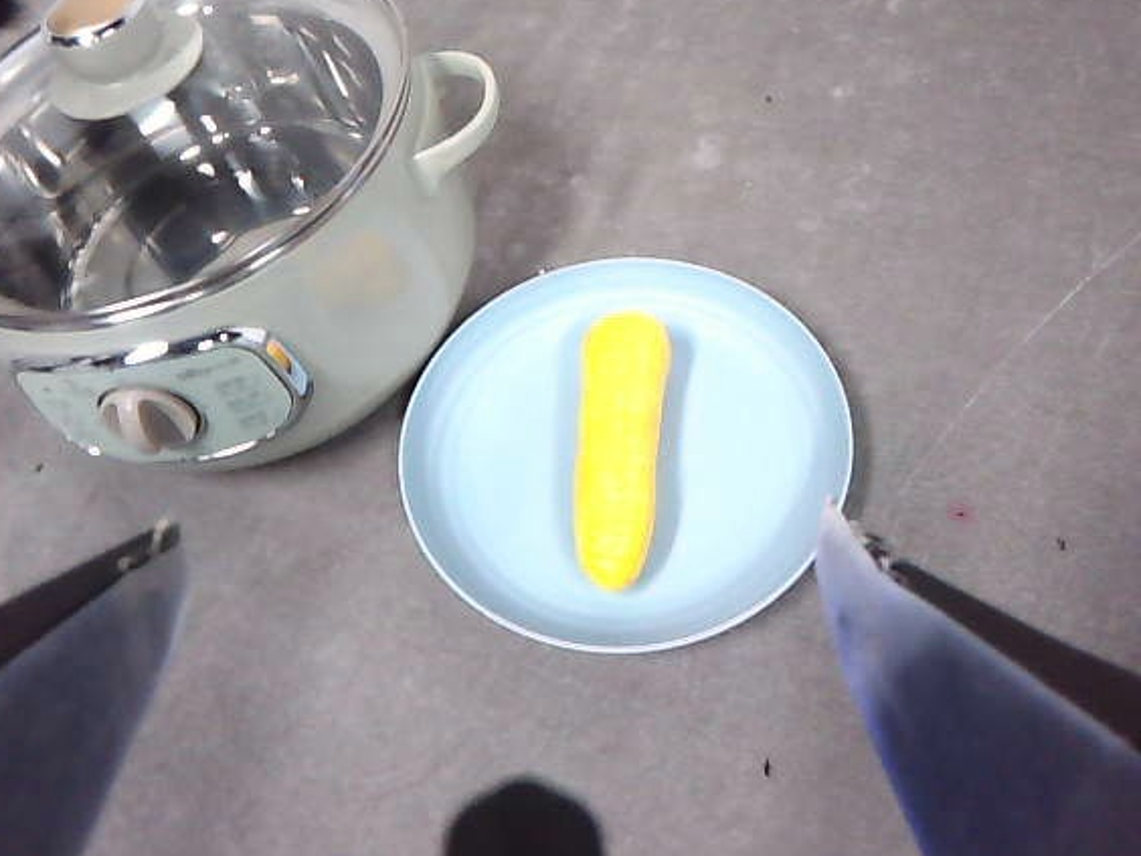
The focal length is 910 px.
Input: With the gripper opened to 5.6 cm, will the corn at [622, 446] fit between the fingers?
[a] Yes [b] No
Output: a
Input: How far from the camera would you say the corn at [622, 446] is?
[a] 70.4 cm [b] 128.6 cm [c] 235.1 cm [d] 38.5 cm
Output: d
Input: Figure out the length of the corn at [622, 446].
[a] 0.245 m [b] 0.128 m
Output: b
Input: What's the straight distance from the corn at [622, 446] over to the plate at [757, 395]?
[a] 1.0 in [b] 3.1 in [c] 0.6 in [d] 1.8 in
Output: b
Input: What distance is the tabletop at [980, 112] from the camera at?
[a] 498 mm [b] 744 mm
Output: a
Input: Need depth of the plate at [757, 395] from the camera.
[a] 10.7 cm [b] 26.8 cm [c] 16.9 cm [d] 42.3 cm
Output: d
